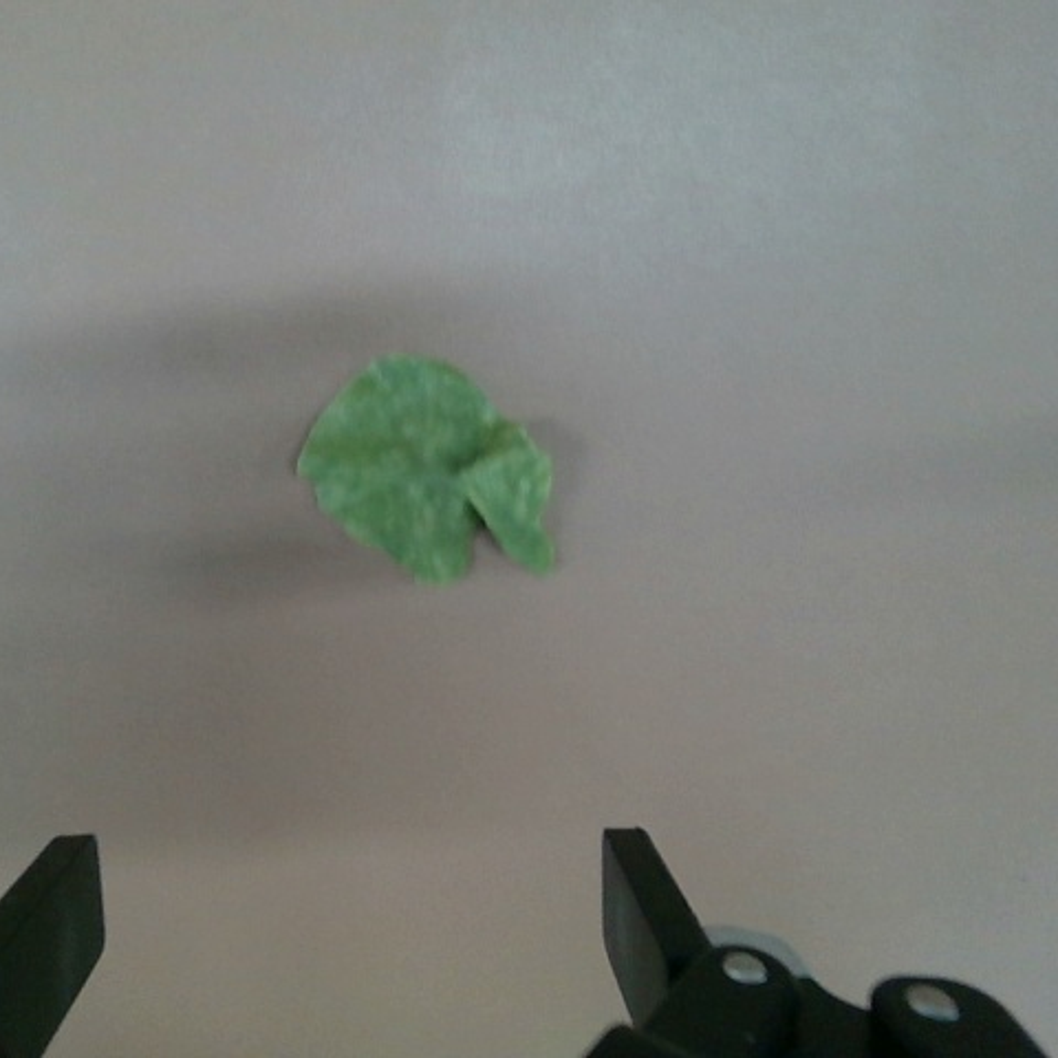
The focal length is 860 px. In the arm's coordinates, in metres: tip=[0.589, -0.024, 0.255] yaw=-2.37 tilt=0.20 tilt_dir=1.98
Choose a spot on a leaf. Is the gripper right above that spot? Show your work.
Leaf: pixel (413, 461)
Going straight down, the gripper lands at: (422, 493)
Error right in the picture ≈ -0.004 m
Error up in the picture ≈ 0.015 m
Picture right, in the arm's axes = (cos(yaw), sin(yaw)) = (cos(-2.37), sin(-2.37)) = (-0.717, -0.697)
Picture up, in the arm's axes = (-sin(yaw), cos(yaw)) = (0.697, -0.717)
Move = error right * picture right + error up * picture up = -0.004 * (-0.717, -0.697) + 0.015 * (0.697, -0.717) = (0.013, -0.008) m
Goal = tip + move = (0.589, -0.024) + (0.013, -0.008) = (0.602, -0.032) m
Length of the move = sqrt(0.013^2 + (-0.008)^2) = 0.015 m
Lined up (within 0.02 m)? 0.015 < 0.02, so yes
